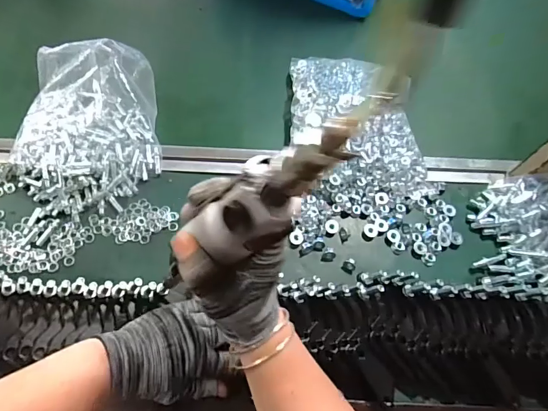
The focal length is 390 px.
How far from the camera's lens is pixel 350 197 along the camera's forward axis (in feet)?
1.75

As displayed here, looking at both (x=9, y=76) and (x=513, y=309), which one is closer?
(x=513, y=309)

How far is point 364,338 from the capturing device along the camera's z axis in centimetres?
45.3

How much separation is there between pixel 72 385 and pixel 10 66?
52.9cm

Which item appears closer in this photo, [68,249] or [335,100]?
[68,249]

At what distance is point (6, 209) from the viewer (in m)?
0.49

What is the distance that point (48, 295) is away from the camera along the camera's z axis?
42.6 centimetres

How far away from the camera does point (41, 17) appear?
658 millimetres

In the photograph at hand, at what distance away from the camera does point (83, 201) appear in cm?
49.9

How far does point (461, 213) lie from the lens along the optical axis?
54.9 centimetres

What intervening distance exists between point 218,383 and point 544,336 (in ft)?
1.20

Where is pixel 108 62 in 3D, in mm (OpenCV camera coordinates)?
(-227, -196, 504)

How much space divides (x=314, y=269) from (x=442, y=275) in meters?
0.16

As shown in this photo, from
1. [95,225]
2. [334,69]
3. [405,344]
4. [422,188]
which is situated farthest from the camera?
[334,69]

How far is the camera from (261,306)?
31.5 cm

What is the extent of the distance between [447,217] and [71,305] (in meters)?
0.47

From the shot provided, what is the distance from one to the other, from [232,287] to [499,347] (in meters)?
0.34

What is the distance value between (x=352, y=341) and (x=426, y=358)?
7.8 centimetres

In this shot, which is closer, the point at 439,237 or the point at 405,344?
the point at 405,344

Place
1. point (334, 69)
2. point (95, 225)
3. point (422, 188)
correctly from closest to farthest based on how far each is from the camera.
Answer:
point (95, 225) → point (422, 188) → point (334, 69)

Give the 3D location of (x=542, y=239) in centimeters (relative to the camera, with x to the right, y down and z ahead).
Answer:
(32.8, 3.8, 50.9)

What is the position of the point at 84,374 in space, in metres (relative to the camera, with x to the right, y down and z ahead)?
(-0.163, 0.143, 0.346)

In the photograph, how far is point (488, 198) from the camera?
0.55m
